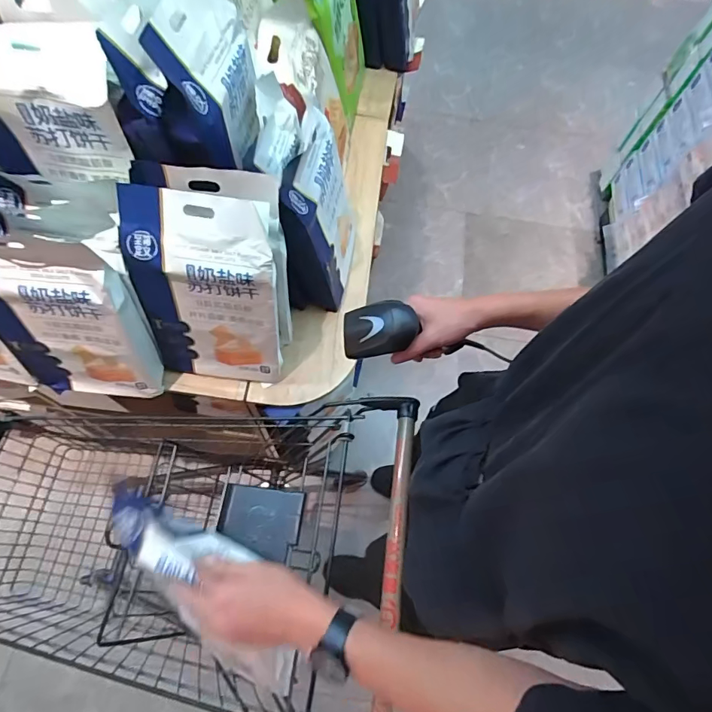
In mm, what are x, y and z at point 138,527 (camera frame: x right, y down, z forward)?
(-272, 215, 555)

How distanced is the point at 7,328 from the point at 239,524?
48.5 centimetres

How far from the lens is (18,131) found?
594 mm

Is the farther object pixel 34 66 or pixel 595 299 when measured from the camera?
pixel 34 66

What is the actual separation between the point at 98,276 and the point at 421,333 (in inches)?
17.13

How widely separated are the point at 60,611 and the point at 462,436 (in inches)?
35.95

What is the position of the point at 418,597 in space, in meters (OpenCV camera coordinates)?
(0.076, 0.291, 0.536)

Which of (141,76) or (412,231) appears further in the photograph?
(412,231)

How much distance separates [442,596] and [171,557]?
0.318 metres

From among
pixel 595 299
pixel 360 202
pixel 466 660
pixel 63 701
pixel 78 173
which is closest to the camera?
pixel 595 299

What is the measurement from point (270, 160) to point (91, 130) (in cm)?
24.0

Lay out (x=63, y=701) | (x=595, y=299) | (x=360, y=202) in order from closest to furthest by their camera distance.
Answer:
(x=595, y=299)
(x=360, y=202)
(x=63, y=701)

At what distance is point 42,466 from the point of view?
36.61 inches

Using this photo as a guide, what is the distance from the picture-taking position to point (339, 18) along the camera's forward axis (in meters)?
0.981

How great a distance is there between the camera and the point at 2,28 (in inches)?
21.47

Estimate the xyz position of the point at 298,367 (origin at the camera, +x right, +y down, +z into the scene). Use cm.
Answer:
(-11.0, 2.2, 84.4)

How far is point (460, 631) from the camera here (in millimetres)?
494

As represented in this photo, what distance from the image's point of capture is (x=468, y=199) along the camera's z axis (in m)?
2.022

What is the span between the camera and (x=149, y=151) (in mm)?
594

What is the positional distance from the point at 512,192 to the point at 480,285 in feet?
2.056

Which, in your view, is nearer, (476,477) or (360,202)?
(476,477)

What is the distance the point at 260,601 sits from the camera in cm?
44.9

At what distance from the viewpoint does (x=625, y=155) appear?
6.474ft
